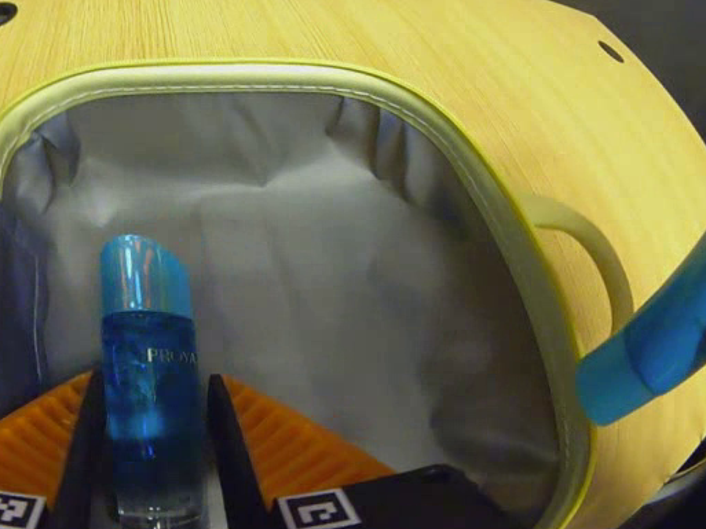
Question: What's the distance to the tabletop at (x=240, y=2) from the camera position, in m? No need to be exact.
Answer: The tabletop at (x=240, y=2) sits about 0.34 metres away.

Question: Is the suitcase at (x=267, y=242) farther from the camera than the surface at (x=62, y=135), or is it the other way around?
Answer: The farther one is the suitcase at (x=267, y=242).

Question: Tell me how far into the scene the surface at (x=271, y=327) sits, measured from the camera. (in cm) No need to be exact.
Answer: The depth is 20 centimetres.

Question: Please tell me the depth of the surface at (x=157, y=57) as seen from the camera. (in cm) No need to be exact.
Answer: Looks like 28 centimetres.

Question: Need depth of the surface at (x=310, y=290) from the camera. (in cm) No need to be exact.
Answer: 22 centimetres, roughly.

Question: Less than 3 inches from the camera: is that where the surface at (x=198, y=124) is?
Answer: No

